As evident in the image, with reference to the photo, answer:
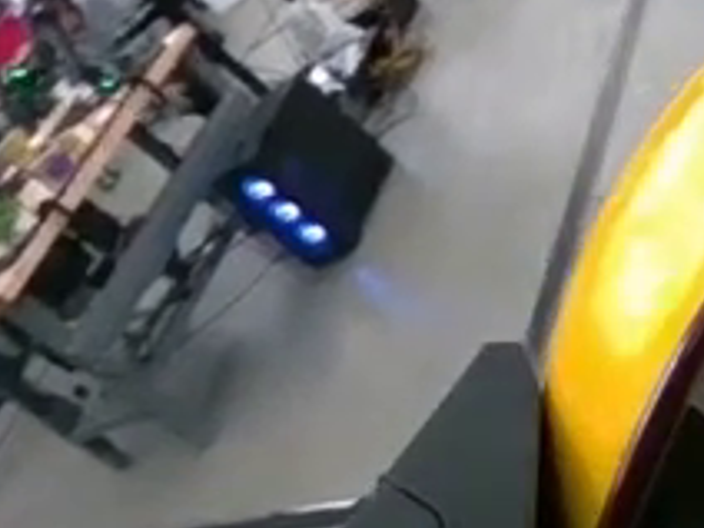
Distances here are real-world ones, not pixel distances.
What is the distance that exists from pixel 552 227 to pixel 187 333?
162.0 centimetres

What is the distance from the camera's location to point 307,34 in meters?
3.748

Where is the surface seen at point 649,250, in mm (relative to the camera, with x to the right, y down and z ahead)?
(22, -1, 79)

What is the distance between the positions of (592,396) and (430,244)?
3007 mm

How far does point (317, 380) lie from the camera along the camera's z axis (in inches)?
122.10

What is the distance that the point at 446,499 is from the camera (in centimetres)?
7.2

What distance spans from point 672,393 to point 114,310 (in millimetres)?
3085

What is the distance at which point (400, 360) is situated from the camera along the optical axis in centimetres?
283.1

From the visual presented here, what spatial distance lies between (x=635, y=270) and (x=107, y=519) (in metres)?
3.670

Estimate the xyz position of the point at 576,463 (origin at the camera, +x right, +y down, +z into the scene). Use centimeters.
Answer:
(1.7, 1.5, 7.9)

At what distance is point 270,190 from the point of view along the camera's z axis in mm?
3216

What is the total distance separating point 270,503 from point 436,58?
67.47 inches

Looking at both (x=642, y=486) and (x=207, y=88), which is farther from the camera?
(x=207, y=88)

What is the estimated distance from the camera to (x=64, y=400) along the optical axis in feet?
11.029

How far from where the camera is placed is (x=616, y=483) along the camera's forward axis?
72 mm

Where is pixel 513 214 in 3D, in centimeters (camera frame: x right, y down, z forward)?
(42.9, -13.2, 280.8)

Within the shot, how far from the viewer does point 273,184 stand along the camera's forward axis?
3.207 meters

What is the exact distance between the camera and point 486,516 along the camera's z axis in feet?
0.229

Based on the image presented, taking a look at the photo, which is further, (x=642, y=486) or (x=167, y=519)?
(x=167, y=519)

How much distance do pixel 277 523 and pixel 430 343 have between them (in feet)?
1.957

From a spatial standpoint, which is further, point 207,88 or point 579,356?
point 207,88
